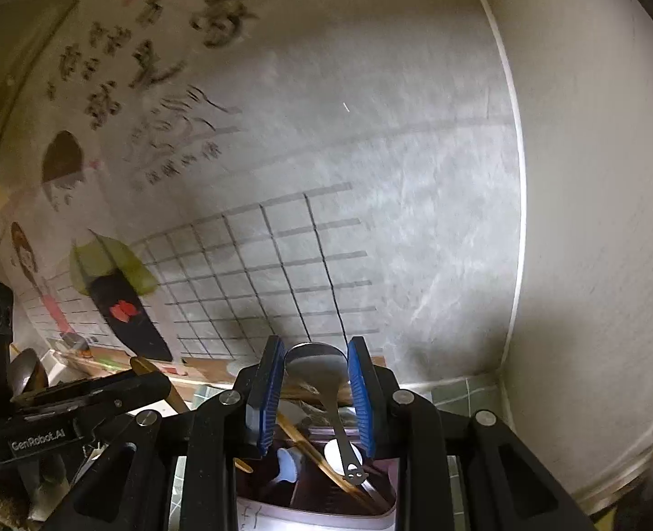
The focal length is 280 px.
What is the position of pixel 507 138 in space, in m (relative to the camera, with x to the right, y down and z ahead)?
(0.141, -0.098, 0.167)

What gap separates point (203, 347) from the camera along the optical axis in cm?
35.3

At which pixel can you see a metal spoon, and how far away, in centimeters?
[317,362], 12.2 centimeters

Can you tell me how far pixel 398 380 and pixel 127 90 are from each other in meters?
0.448

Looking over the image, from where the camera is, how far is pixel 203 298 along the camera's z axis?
30.3 centimetres

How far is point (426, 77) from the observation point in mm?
159

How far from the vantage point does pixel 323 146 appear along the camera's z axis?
20.0cm

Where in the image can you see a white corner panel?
(590,191)

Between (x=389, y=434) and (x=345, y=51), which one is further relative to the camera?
(x=345, y=51)

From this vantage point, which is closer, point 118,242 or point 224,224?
point 224,224

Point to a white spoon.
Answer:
[333,452]

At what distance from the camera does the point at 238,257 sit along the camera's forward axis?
10.41 inches

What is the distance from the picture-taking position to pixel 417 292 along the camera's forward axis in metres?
0.250

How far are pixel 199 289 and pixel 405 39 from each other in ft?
1.037

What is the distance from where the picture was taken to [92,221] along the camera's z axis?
27.6 cm

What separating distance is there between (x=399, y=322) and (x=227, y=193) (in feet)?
0.672

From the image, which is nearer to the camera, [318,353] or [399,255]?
[318,353]

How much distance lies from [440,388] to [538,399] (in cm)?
14.0

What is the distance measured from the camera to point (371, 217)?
0.730 feet

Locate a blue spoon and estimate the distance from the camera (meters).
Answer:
(289, 464), 0.210 meters

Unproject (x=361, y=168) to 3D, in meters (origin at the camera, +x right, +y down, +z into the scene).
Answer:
(0.027, -0.074, 0.204)
